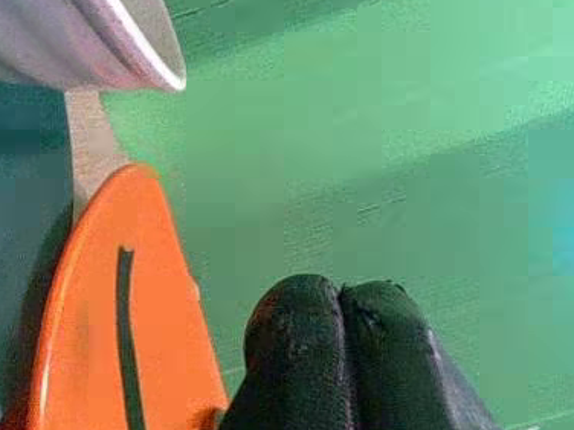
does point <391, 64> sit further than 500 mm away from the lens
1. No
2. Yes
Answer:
1
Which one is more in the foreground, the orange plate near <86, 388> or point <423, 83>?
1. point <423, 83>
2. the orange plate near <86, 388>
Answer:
2
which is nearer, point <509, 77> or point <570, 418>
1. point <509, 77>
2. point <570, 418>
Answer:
1
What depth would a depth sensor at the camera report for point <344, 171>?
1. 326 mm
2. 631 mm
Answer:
1
